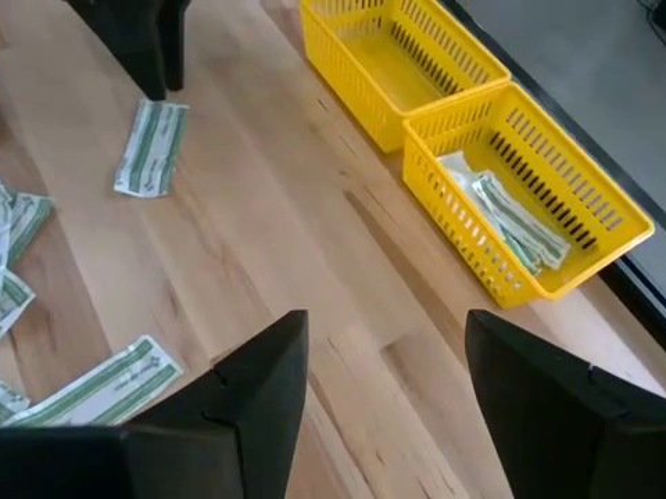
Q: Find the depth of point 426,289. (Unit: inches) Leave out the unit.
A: 12.1
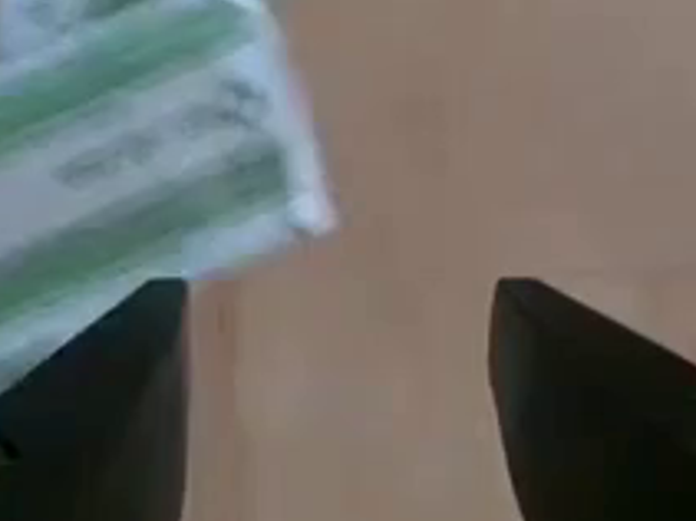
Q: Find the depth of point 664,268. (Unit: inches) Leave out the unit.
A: 5.6
